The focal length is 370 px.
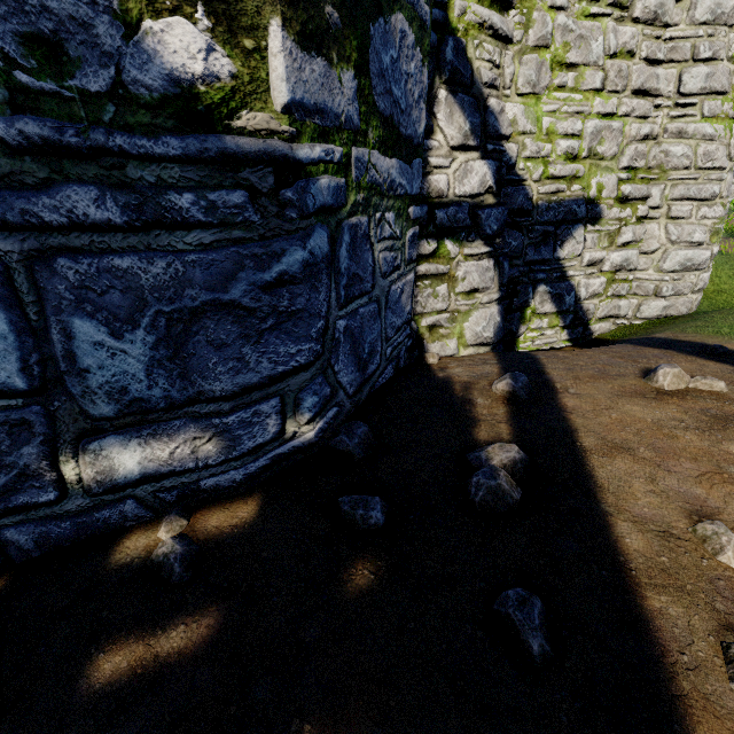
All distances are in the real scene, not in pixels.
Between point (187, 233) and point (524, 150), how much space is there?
4599 mm

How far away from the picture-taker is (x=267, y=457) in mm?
2248

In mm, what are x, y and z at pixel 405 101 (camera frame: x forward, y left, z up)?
(2865, -300, 2073)

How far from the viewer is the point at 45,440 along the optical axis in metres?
1.67

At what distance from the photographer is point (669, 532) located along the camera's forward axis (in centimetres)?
182

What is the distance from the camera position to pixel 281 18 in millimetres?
1497

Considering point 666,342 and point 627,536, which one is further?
point 666,342

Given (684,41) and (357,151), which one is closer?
(357,151)

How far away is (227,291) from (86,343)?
24.3 inches

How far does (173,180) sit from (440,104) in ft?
11.8

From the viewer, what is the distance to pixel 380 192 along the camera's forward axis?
8.99ft

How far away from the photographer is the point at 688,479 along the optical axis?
84.0 inches

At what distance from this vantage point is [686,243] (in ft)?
17.9

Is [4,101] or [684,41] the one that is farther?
[684,41]

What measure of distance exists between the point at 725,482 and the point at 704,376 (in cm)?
145

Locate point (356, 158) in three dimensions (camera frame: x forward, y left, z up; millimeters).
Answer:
(2301, 68, 1305)

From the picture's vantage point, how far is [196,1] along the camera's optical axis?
1.29 m

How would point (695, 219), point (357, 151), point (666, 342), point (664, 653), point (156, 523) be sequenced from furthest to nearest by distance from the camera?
point (695, 219)
point (666, 342)
point (357, 151)
point (156, 523)
point (664, 653)

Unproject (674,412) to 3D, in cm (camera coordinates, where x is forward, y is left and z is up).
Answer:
(277, -232, -34)

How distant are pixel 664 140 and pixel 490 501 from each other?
6.05 meters

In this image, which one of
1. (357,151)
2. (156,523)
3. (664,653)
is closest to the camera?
(664,653)

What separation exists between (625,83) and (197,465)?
6.55 metres

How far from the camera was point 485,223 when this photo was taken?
14.6 feet
